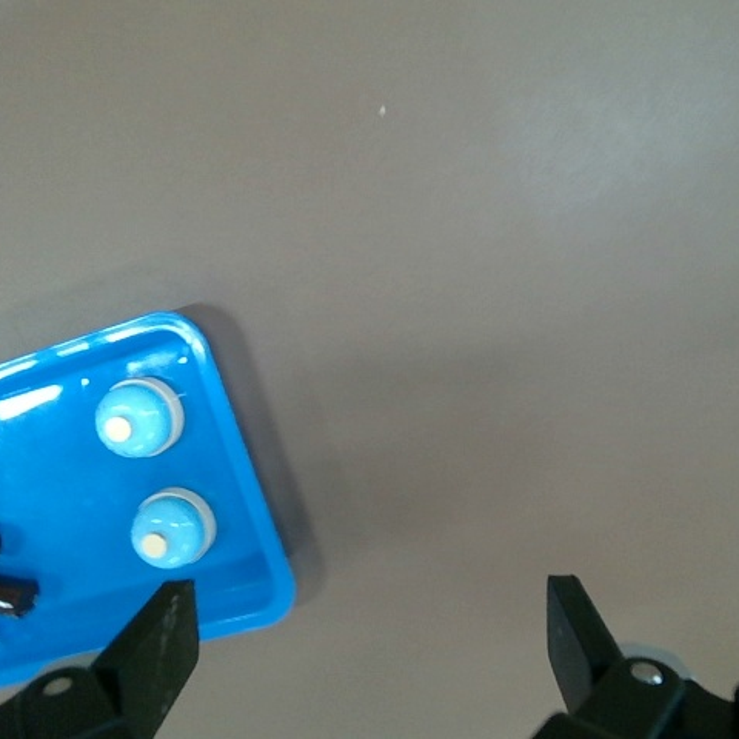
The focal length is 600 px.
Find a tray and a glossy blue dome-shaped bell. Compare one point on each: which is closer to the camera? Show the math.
Tray: pixel (13, 461), depth ~ 50.6 cm
Glossy blue dome-shaped bell: pixel (139, 416), depth ~ 45.0 cm
Compare the depths: 45.0 < 50.6
Closer: glossy blue dome-shaped bell
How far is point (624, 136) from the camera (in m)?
0.409
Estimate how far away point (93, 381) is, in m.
0.486
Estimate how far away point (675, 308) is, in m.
0.426
